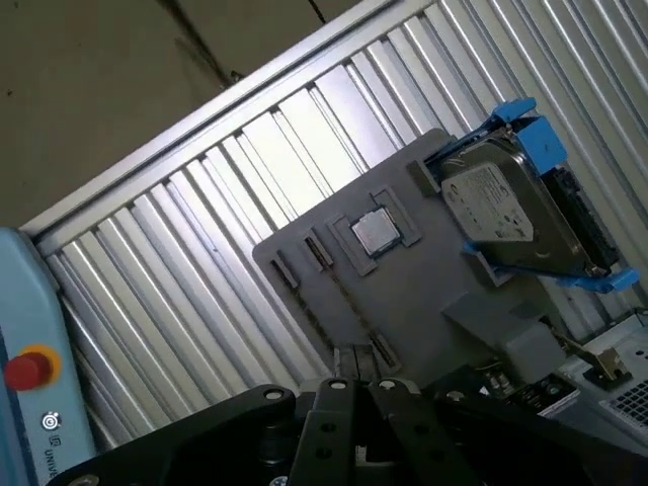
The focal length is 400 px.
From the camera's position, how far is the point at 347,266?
359mm

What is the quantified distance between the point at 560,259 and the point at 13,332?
1.400 ft

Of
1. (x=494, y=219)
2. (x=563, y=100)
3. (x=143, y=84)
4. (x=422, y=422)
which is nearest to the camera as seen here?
(x=422, y=422)

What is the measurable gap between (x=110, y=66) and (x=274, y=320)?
1.103m

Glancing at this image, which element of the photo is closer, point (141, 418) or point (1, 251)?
point (1, 251)

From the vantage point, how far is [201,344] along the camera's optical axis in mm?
374

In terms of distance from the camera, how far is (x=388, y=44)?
361mm

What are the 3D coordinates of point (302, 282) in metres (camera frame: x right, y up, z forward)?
(-0.020, -0.032, 0.360)

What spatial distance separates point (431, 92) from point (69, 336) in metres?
0.406

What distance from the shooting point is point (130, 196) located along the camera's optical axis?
0.363 m

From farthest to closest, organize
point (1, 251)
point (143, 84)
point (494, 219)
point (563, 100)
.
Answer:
point (143, 84), point (563, 100), point (1, 251), point (494, 219)

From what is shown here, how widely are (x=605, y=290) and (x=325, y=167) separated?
0.234 metres

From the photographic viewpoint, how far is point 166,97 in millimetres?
1120

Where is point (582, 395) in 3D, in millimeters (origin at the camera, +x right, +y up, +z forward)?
(205, -117, 314)

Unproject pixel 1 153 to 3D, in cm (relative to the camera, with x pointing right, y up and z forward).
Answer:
(-93.5, 27.3, 114.5)

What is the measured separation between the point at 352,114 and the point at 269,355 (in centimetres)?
23.5

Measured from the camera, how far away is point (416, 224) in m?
0.358

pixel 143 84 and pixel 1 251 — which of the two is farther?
pixel 143 84

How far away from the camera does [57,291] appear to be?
0.355 metres

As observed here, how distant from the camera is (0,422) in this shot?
13.59 inches

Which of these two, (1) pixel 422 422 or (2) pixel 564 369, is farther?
(2) pixel 564 369

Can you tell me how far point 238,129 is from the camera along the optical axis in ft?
1.189

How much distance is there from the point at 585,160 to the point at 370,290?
23.3 centimetres
